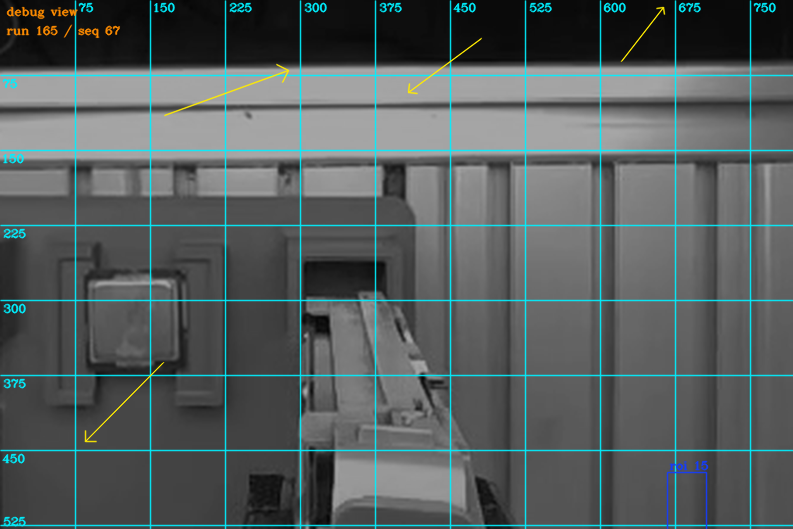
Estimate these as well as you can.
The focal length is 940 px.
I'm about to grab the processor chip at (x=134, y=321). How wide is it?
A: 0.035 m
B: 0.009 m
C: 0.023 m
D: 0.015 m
A

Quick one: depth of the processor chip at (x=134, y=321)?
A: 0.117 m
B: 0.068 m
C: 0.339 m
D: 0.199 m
C

